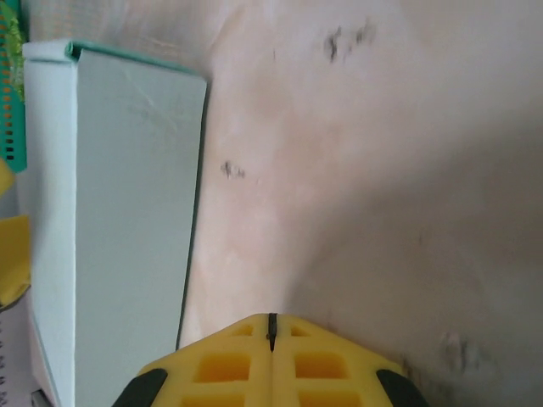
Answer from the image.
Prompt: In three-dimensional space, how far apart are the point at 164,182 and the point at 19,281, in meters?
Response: distance from the point at 164,182 to the point at 19,281 is roughly 0.162 m

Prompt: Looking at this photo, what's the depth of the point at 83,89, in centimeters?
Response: The range from the camera to the point at 83,89 is 9.3 cm.

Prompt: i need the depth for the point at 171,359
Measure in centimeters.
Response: The point at 171,359 appears at a camera distance of 6.7 cm.

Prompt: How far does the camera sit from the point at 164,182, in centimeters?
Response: The camera sees the point at 164,182 at a depth of 11.9 cm.

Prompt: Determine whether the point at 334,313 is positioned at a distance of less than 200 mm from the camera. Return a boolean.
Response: True

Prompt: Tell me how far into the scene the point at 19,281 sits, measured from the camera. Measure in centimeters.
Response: From the viewpoint of this photo, the point at 19,281 is 21.0 cm away.

